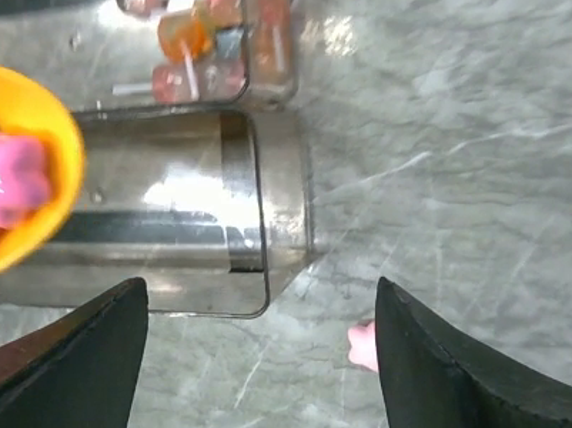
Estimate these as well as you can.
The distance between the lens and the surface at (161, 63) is 26.8 cm.
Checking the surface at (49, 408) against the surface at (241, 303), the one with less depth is the surface at (49, 408).
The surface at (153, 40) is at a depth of 26.8 cm.
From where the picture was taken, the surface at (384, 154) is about 24.5 cm away.
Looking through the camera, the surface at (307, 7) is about 24.4 cm away.
